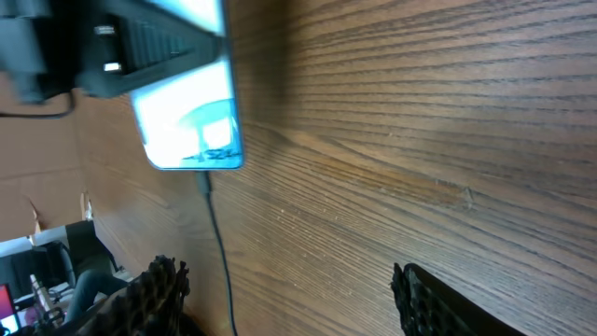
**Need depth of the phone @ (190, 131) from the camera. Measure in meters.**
From the lens, the phone @ (190, 131) is about 0.21 m away.

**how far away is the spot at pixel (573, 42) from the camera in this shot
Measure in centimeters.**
The range from the camera to the spot at pixel (573, 42) is 14 cm.

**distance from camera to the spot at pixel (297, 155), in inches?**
The estimated depth of the spot at pixel (297, 155) from the camera is 11 in.

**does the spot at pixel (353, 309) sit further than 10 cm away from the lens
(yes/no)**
yes

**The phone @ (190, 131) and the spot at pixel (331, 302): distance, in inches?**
Going straight from the phone @ (190, 131) to the spot at pixel (331, 302) covers 8 in.

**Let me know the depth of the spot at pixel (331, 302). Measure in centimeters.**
Along the camera's viewing axis, the spot at pixel (331, 302) is 29 cm out.

